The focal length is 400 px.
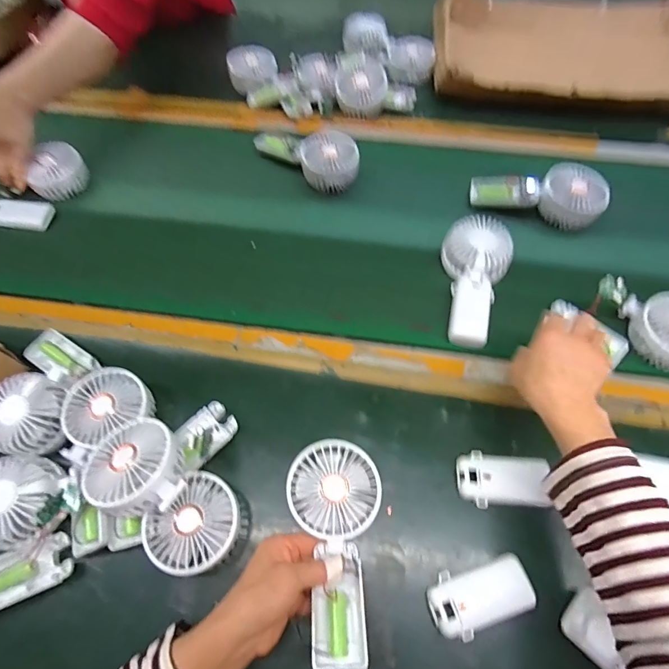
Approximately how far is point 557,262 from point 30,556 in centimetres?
71.3

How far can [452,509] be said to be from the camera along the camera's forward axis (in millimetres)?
403

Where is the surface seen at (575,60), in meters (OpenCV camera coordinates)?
(0.424, -0.479, 0.761)

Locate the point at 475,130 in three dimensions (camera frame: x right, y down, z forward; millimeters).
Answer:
(242, -348, 730)

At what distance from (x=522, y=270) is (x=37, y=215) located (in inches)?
28.50

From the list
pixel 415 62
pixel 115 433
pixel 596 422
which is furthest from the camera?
pixel 415 62

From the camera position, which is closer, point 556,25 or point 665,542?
point 665,542

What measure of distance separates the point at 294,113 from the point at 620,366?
0.656 metres

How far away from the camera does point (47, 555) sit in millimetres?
364

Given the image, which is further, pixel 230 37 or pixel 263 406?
pixel 230 37

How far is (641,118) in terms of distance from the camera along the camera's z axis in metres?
0.764

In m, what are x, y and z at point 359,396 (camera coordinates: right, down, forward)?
(0.028, 0.074, 0.466)

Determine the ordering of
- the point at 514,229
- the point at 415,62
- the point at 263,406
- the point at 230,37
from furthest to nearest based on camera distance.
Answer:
the point at 230,37 > the point at 415,62 > the point at 514,229 > the point at 263,406

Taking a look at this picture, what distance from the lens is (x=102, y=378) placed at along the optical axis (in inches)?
16.91

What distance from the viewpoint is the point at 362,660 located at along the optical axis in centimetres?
30.5

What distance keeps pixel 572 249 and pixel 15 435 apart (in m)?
0.729

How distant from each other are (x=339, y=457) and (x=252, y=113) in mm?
661

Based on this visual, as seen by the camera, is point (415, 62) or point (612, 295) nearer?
point (612, 295)

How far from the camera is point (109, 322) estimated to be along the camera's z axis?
1.774 ft

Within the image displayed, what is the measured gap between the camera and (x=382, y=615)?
1.169ft

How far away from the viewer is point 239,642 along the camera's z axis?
0.290 metres

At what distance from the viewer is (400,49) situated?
0.822 metres

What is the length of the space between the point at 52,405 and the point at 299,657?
0.352m
